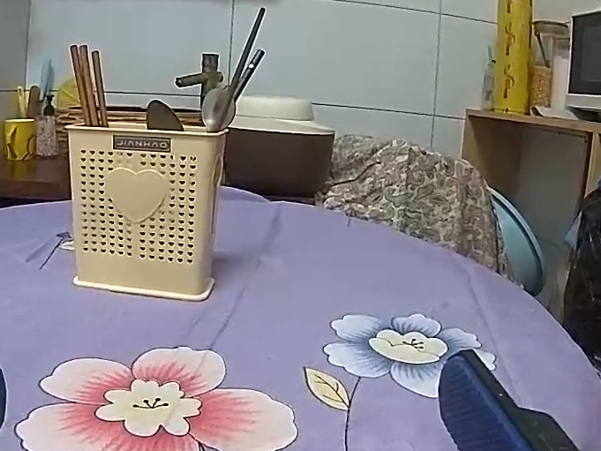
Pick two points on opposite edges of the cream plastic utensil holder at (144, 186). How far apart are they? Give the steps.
Real span ≈ 13.4 cm
Opposite edges: (72, 210), (213, 215)
Apparent span = √((213 - 72)² + (215 - 210)²) = 141 px
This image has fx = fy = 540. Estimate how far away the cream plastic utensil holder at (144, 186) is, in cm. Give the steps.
Distance = focal length · real span / apparent span = 540 · 13.4 / 141 = 51.3 cm
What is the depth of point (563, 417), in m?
0.298
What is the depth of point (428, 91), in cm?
146.0
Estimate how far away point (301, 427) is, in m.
0.306
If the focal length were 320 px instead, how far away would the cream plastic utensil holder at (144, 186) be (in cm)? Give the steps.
Distance = focal length · real span / apparent span = 320 · 13.4 / 141 = 30.4 cm
